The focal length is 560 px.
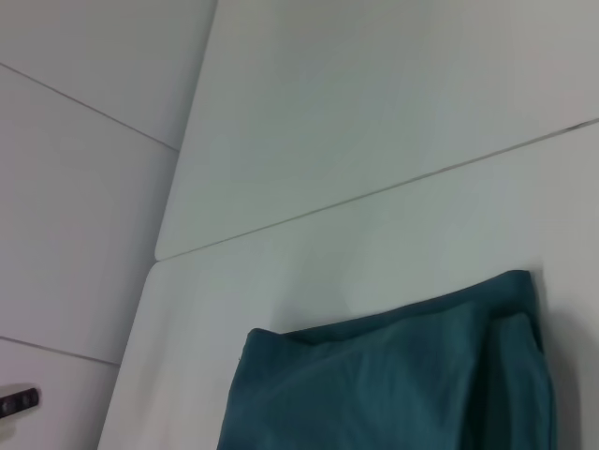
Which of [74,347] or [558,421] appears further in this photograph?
[74,347]

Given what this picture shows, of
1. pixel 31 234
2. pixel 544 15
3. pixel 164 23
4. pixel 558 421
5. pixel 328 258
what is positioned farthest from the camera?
pixel 164 23

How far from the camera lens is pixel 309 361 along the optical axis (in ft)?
1.659

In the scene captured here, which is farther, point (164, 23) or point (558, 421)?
point (164, 23)

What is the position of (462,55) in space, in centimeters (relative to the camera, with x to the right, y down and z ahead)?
(14.4, -15.7, 52.2)

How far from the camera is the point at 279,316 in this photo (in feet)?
1.952

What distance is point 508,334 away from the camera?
0.363 meters

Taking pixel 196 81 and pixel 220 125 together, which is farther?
pixel 196 81

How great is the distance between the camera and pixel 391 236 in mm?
508

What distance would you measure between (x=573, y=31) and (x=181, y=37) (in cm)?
74.9

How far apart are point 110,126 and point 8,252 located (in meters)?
0.257

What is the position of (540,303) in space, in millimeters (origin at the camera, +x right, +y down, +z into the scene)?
(154, 50, 376)

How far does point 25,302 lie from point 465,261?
649 mm

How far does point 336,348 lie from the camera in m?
0.492

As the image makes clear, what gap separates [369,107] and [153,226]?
49.1 centimetres

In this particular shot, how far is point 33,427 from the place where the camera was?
2.613 ft

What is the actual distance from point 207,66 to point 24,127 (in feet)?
1.055

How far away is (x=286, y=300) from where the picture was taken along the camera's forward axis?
1.951 feet

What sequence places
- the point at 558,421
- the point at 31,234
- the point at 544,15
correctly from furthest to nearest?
the point at 31,234, the point at 544,15, the point at 558,421

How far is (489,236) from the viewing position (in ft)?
1.400

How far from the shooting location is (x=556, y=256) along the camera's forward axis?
0.379m

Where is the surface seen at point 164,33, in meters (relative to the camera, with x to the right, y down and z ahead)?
(-0.247, -0.339, 1.000)

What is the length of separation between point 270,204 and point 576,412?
16.93 inches
